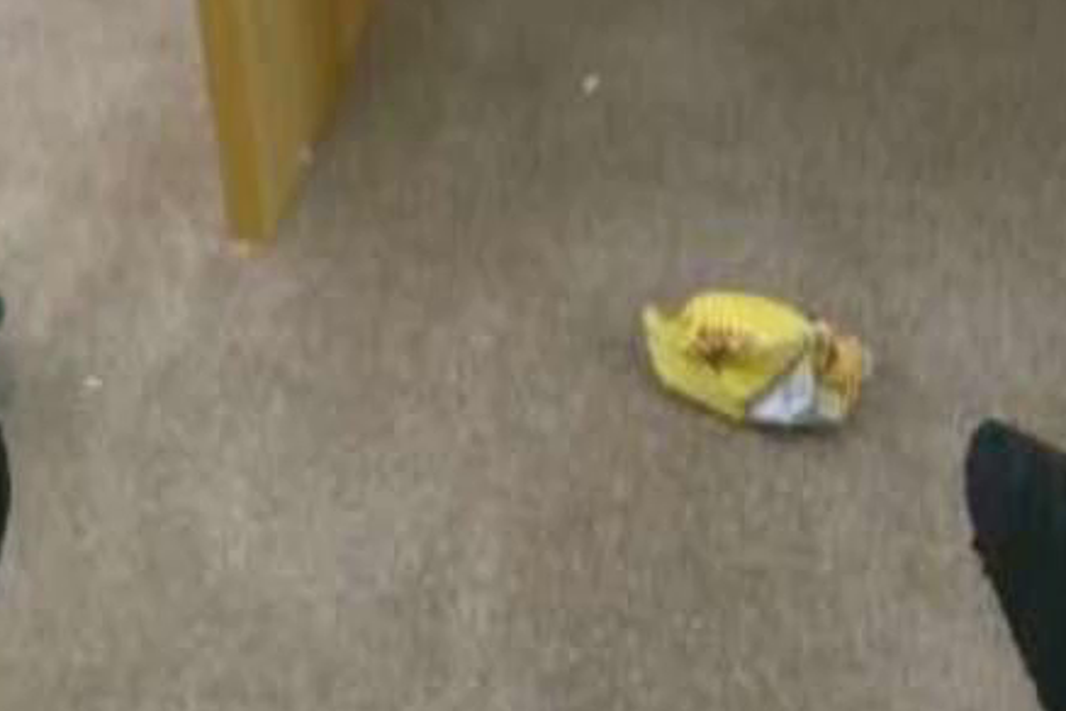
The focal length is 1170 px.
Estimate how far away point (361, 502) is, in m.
0.54
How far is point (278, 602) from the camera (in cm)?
51.5
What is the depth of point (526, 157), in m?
0.68
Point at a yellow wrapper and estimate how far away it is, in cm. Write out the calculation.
Location: (731, 354)
Endpoints: (646, 338), (863, 381)
Size in the image = sqrt((863 - 646)**2 + (381 - 338)**2) = 221 px
True size ~ 10.0 cm
Distance = focal length * true size / size in the image = 1170 * 10.0 / 221 = 52.9 cm
